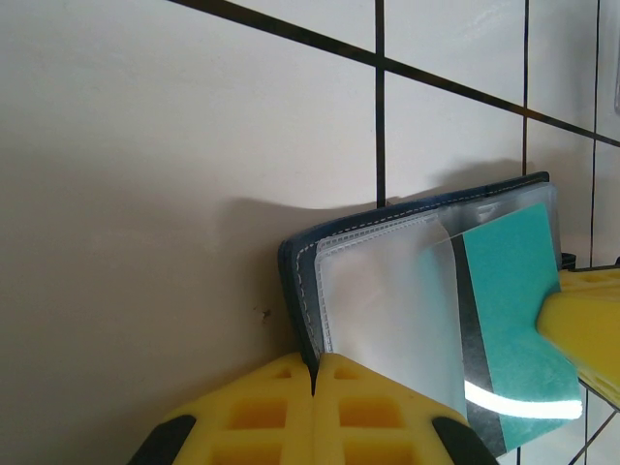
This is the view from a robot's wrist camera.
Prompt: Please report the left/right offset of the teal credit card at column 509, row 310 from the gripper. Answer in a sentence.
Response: The sideways correction needed to align the end effector with the teal credit card at column 509, row 310 is 6.9 centimeters to the right.

